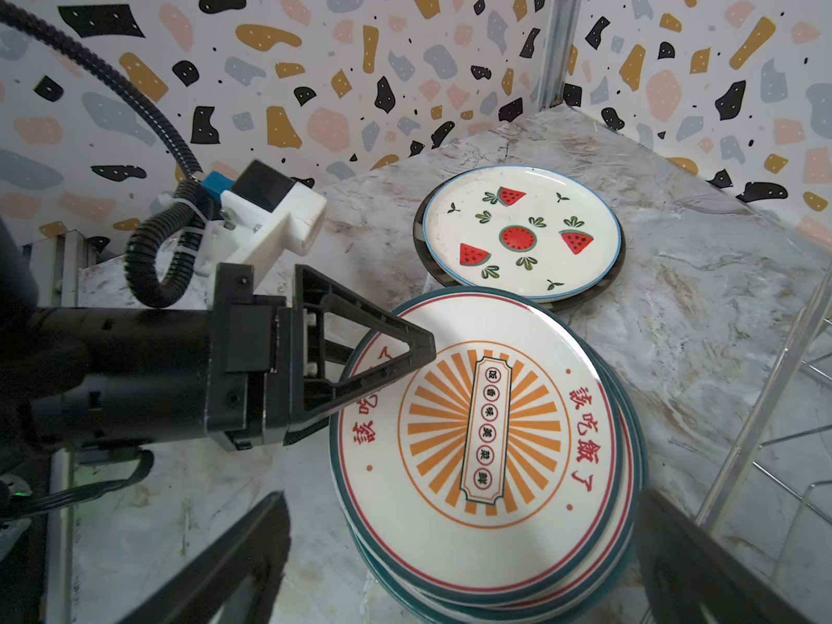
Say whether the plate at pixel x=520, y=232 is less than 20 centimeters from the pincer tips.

No.

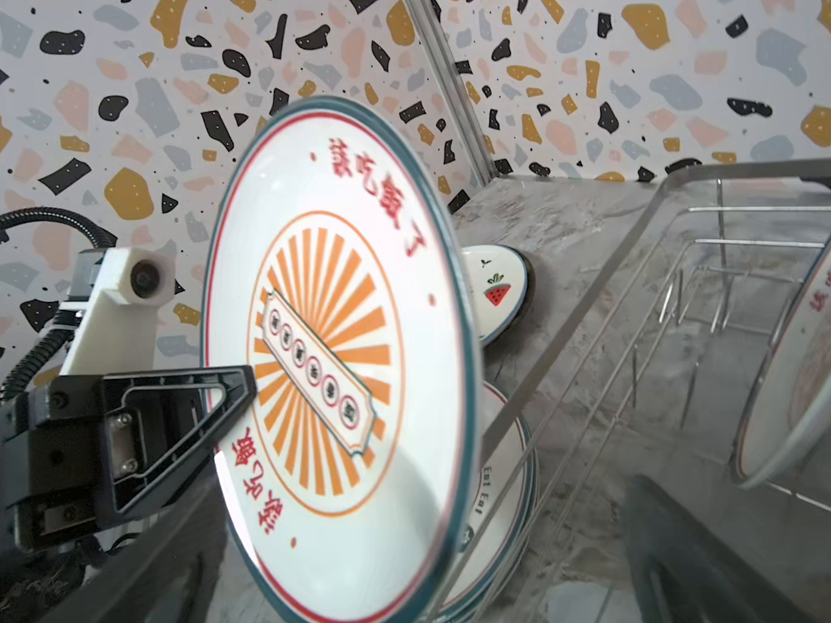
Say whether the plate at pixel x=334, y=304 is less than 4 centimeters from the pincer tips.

No.

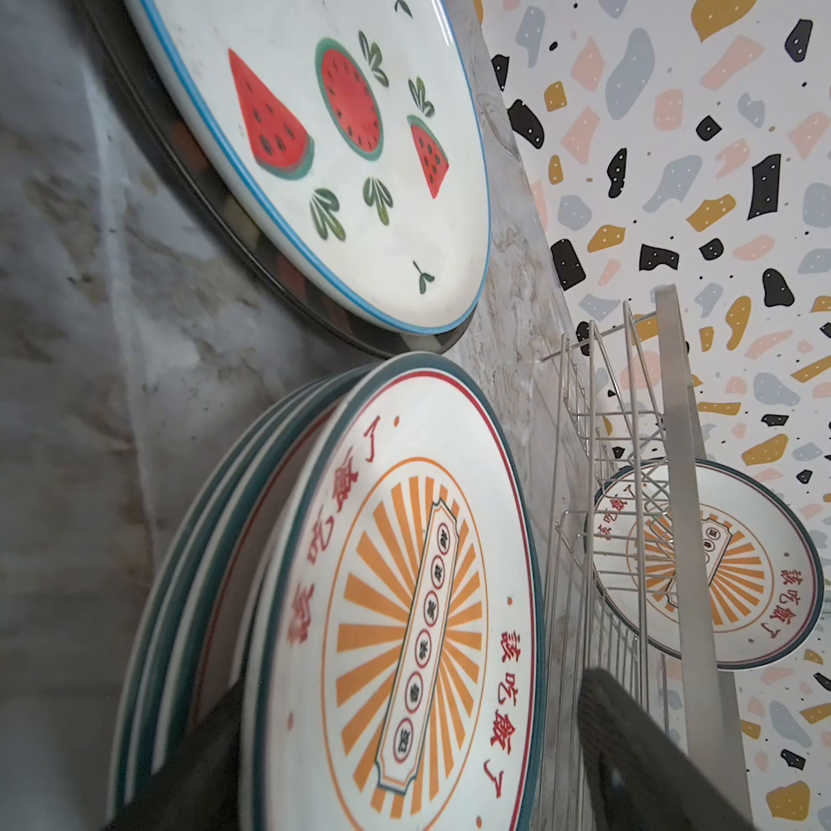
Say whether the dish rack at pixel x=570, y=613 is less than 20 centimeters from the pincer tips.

No.

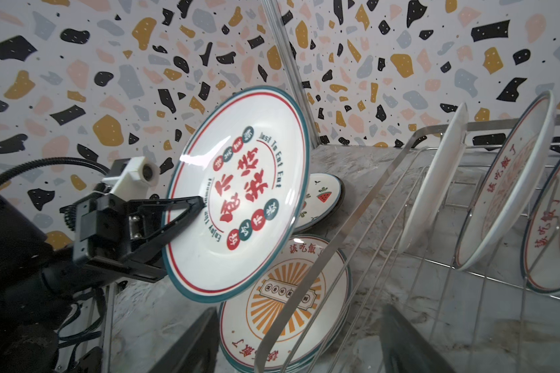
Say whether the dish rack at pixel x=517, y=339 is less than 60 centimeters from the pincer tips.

Yes.

